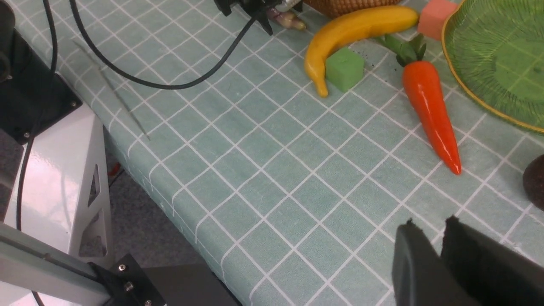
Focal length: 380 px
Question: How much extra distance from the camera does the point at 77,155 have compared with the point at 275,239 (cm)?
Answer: 11

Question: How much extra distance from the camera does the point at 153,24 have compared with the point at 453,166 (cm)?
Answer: 17

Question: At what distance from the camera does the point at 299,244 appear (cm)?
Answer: 41

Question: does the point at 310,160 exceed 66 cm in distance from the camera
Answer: No

